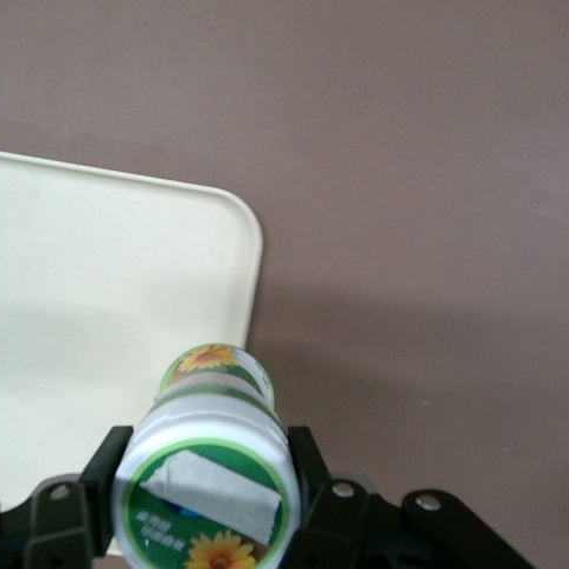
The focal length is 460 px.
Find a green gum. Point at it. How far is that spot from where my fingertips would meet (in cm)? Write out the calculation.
Where the fingertips would meet: pixel (212, 442), depth ≈ 15.5 cm
Green gum: pixel (209, 458), depth ≈ 12.1 cm
Ahead = object depth - fingertip depth = 12.1 - 15.5 = -3.4 cm
Right of the fingertips ≈ 0.1 cm
Down from the fingertips ≈ -0.7 cm
Distance = sqrt(ahead^2 + right^2 + down^2) = sqrt((-3.4)^2 + 0.1^2 + (-0.7)^2) = 3.5 cm
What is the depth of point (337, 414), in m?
0.324
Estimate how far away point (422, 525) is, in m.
0.092
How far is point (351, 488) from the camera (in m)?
0.103
